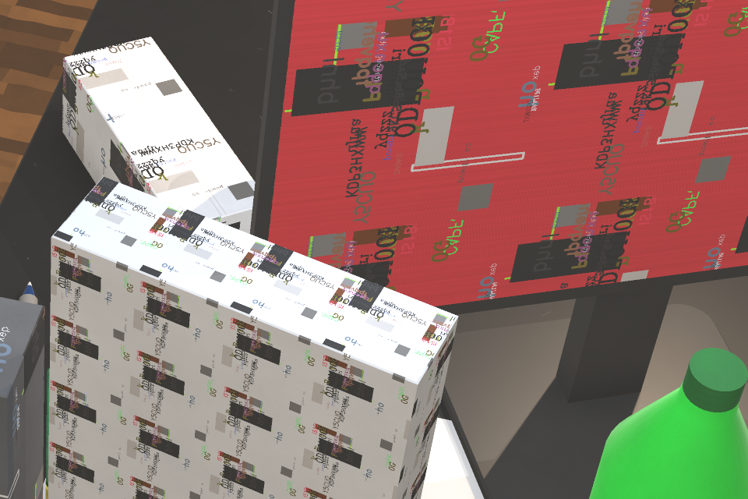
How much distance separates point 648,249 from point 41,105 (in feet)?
5.92

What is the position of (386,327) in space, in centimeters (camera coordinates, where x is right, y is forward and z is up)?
(0.6, 101.5, -3.9)

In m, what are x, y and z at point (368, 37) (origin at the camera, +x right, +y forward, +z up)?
(-0.003, 1.118, 0.116)

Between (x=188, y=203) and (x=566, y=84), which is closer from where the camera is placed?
(x=566, y=84)

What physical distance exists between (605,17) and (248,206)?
364mm

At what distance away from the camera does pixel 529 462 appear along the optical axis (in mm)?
1375

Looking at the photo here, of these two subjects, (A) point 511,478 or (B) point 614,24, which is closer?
(B) point 614,24

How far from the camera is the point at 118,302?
1045 millimetres

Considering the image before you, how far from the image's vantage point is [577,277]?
4.303 ft

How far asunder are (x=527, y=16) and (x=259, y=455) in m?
0.29

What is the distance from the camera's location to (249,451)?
1.07 metres

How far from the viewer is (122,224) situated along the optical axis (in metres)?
1.05

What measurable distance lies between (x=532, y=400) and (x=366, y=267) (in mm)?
224

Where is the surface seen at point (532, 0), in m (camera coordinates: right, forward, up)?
(0.088, 1.134, 0.138)

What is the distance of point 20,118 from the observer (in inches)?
116.19

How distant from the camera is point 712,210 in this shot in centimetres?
130.3

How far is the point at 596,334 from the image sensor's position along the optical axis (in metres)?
1.38

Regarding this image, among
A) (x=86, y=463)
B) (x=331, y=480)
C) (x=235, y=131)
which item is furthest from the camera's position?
(x=235, y=131)

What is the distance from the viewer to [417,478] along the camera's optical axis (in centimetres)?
109.1

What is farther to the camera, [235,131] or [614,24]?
[235,131]

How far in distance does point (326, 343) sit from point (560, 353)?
0.48 m

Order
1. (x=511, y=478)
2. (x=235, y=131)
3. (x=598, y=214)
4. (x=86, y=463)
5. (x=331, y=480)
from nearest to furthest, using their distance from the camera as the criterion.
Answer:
(x=331, y=480)
(x=86, y=463)
(x=598, y=214)
(x=511, y=478)
(x=235, y=131)

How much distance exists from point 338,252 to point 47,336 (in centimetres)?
28.6
